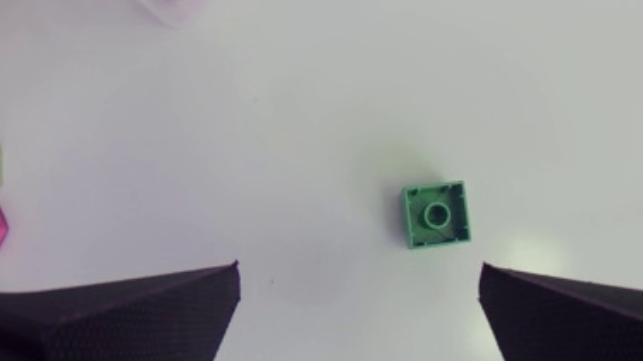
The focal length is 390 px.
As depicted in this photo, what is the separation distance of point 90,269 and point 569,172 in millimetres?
317

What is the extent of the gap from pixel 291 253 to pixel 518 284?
0.151 m

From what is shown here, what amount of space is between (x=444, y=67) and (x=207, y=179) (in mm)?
159

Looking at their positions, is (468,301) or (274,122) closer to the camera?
(468,301)

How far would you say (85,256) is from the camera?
23.0 cm

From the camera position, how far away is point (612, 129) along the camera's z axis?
0.204 m

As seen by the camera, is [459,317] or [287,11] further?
[287,11]

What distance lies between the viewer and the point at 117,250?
0.749 ft

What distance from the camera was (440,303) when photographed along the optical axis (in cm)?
20.2

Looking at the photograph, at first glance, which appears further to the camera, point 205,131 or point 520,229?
point 205,131

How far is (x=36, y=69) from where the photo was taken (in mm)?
264

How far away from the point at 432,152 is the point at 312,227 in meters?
0.081

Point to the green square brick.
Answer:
(435, 215)

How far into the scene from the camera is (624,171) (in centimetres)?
19.9

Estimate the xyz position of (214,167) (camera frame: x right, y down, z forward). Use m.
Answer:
(-0.065, -0.008, 0.230)

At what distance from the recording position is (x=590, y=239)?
0.643ft

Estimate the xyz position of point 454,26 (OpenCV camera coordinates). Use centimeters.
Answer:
(8.4, -10.0, 22.7)

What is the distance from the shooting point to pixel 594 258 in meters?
0.194
